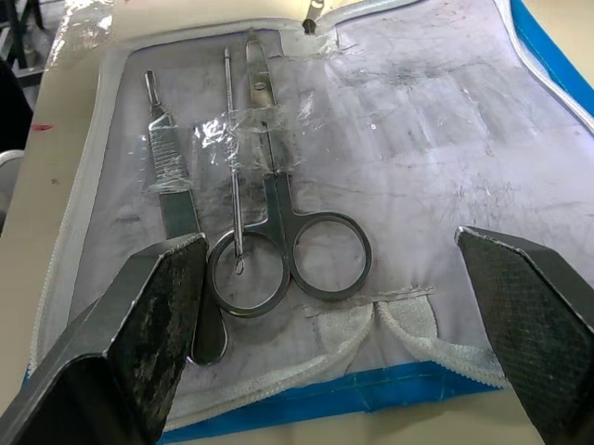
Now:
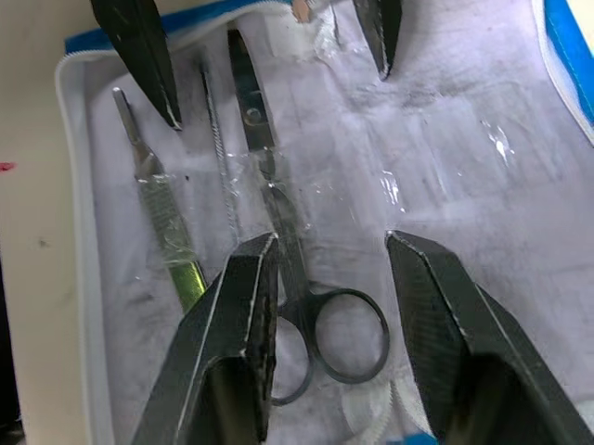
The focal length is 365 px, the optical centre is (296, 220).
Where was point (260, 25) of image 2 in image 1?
[275, 37]
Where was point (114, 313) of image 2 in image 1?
[102, 229]
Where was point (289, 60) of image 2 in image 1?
[296, 58]
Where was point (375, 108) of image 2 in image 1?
[367, 83]
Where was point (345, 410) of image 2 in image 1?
[321, 329]
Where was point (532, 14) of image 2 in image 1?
[505, 27]
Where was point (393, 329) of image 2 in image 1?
[376, 254]
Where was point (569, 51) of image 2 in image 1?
[542, 49]
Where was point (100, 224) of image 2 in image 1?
[110, 161]
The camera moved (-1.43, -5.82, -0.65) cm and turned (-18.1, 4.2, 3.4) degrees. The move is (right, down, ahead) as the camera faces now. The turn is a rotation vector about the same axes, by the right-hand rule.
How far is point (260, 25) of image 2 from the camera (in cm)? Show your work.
Same point in image 1: (275, 37)
Lens distortion: small
Corrected for the turn = (275, 37) rotated by (18.1, -4.2, -3.4) degrees = (221, -141)
Shift in y = -141 - 25 = -166 px
Pixels from centre = -141 - 220 = -361 px
Depth = (focal length * move down - pixels from centre * move ahead) / shift = (365 * (-5.82) - (-361) * (-0.65)) / (-166) = (-2124.3 - 234.65) / (-166) = -2358.95 / (-166) = 14.2 cm
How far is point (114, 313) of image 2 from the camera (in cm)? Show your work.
Same point in image 1: (102, 229)
Lens distortion: small
Corrected for the turn = (102, 229) rotated by (18.1, -4.2, -3.4) degrees = (55, 122)
Shift in y = 122 - 313 = -191 px
Pixels from centre = 122 - 220 = -98 px
Depth = (focal length * move down - pixels from centre * move ahead) / shift = (365 * (-5.82) - (-98) * (-0.65)) / (-191) = (-2124.3 - 63.7) / (-191) = -2188 / (-191) = 11.5 cm
